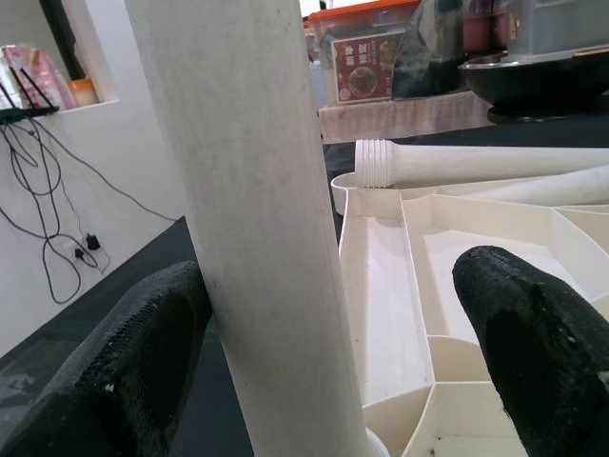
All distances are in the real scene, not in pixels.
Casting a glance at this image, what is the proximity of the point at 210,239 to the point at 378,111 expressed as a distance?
2.580 feet

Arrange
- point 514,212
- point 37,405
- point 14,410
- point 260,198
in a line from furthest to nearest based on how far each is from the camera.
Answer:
point 514,212
point 14,410
point 260,198
point 37,405

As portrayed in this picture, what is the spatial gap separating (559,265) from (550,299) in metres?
0.24

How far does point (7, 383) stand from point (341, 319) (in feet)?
0.89

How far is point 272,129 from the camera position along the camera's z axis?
7.9 centimetres

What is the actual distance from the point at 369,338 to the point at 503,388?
14.9 cm

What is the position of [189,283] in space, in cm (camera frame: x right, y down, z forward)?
(-2.5, 1.2, 8.2)

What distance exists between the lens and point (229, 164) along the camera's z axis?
0.08m

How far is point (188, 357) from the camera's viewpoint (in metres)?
0.08

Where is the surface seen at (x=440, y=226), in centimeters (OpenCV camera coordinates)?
(12.0, 0.1, 35.0)

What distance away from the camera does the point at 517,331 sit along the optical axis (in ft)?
0.24

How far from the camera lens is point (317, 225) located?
8.9 cm

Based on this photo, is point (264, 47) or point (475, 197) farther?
point (475, 197)

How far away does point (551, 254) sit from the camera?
282 millimetres

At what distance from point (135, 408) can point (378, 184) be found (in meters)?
0.36

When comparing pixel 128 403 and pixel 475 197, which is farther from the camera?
pixel 475 197

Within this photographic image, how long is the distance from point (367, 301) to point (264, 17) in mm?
210

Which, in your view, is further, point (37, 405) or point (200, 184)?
point (200, 184)

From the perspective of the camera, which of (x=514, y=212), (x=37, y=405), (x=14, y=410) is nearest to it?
(x=37, y=405)

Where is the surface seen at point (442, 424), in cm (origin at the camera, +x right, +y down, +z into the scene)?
(5.4, 8.0, 15.5)

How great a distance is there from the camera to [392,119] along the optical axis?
0.82 m

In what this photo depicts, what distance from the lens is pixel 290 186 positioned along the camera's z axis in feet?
0.27

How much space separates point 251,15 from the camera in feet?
0.24
